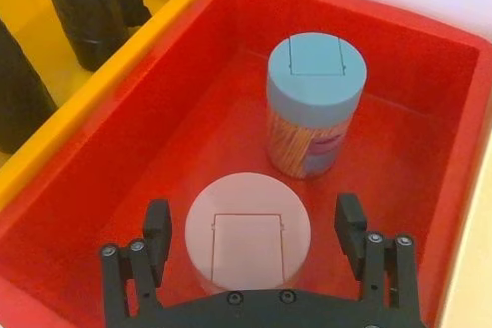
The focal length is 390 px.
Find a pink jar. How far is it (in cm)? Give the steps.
Pixel: (246, 245)
Edge pixels: (185, 231), (310, 231)
Apparent span = 310 - 185 = 125 px
Physical span ≈ 5.0 cm
Depth = focal length × physical span / apparent span = 390 × 5.0 / 125 = 15.6 cm
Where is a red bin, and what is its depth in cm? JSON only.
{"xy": [415, 86], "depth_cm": 26.1}
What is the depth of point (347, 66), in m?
0.194
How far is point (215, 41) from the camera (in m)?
0.276
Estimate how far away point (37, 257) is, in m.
0.190
